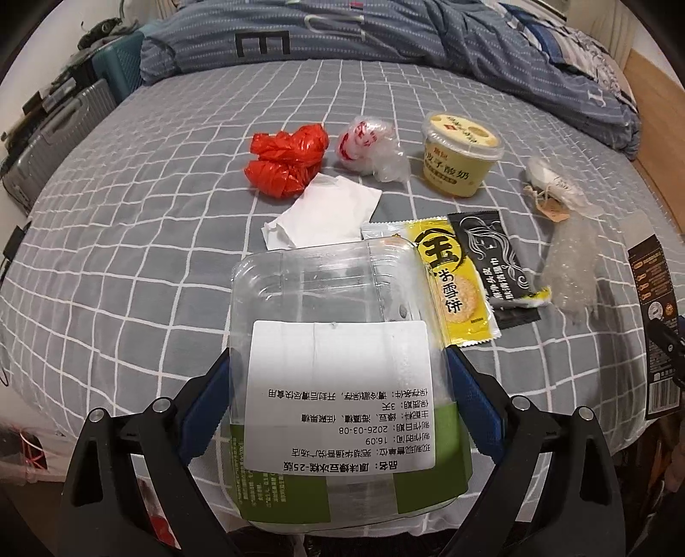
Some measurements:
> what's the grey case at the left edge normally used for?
Packing things for travel
> What distance separates the grey checked bed near <150, 223> from the camera? Reply in plain English.
Somewhere near 0.213 m.
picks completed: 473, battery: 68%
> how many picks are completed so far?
473 picks are completed.
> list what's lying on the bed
There's a labelled food box, a yogurt cup, a crumpled red bag, a white tissue, snack packets, clear crumpled plastic, a dark narrow box and a blue-grey duvet.
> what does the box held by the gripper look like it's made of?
It looks like clear plastic.
> Quick one: depth of the black sachet near <492, 262>? Reply in plain English.
That's 0.207 m.
